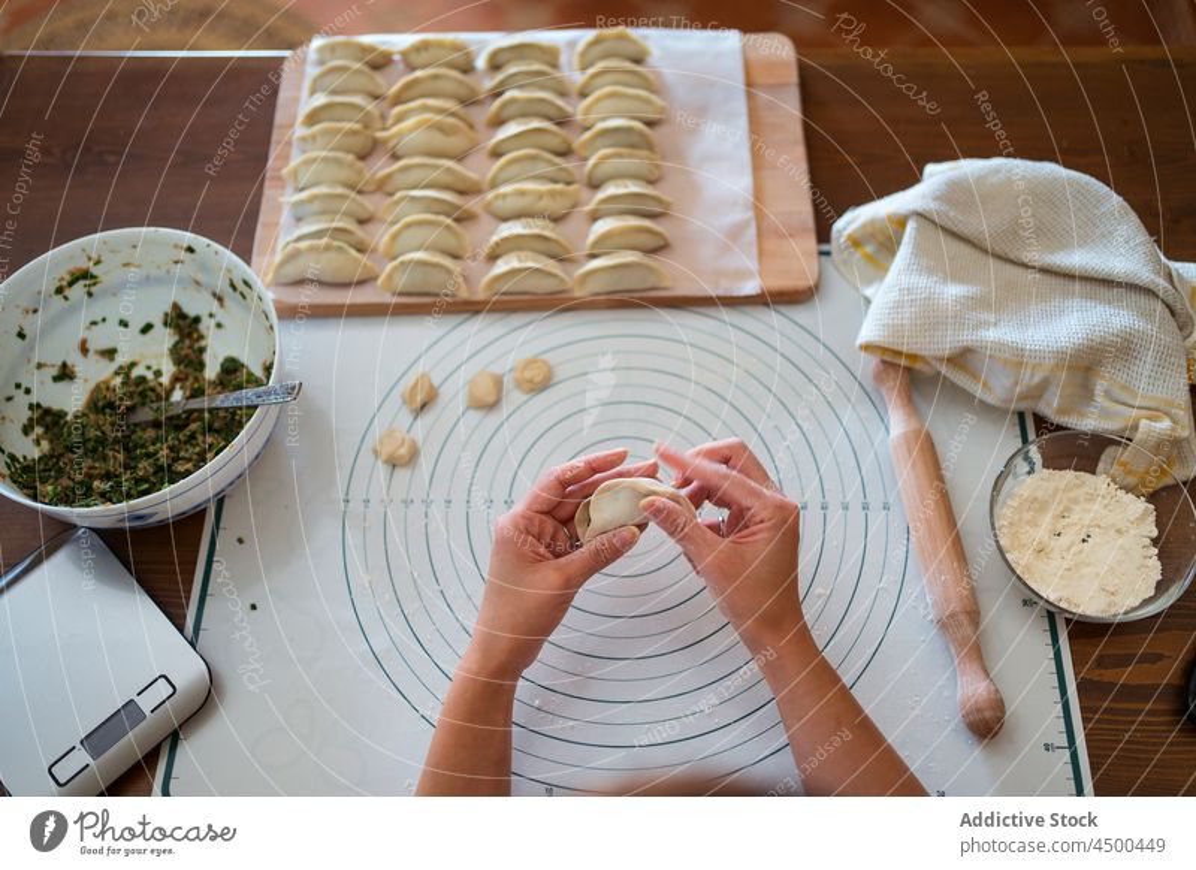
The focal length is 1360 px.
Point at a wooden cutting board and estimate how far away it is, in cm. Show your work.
Location: (769, 208)
Opposite edges: (253, 253), (809, 186)
Size in pixels = sqrt((809 - 253)^2 + (253 - 186)^2) = 560 px
True size: about 38.2 cm
Depth = focal length * true size / size in pixels = 1360 * 38.2 / 560 = 92.8 cm
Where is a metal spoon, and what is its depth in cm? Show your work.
Location: (219, 402)
Opposite edges: (124, 419), (302, 386)
Size in pixels = sqrt((302 - 124)^2 + (419 - 386)^2) = 181 px
True size: about 10.8 cm
Depth = focal length * true size / size in pixels = 1360 * 10.8 / 181 = 81.1 cm
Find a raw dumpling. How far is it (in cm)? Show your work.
Location: (622, 506)
Opposite edges: (573, 520), (677, 489)
Size in pixels = sqrt((677 - 573)^2 + (520 - 489)^2) = 109 px
True size: about 6.1 cm
Depth = focal length * true size / size in pixels = 1360 * 6.1 / 109 = 76.1 cm
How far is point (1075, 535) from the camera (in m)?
0.794
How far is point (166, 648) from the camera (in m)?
0.783
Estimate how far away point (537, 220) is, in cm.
91.2
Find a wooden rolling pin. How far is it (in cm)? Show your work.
Location: (941, 549)
Opposite edges: (884, 361), (988, 734)
Size in pixels = sqrt((988 - 884)^2 + (734 - 361)^2) = 387 px
True size: about 23.1 cm
Depth = focal length * true size / size in pixels = 1360 * 23.1 / 387 = 81.2 cm
